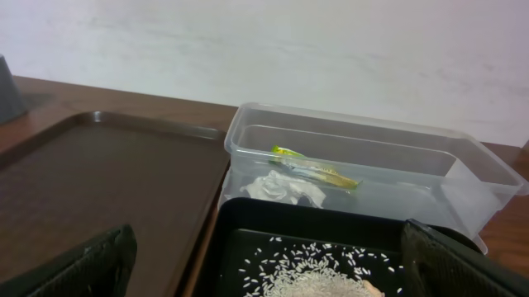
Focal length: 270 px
Measured sideways from the fingers, the position of the black tray at [254, 219] is 1.0 cm to the left.
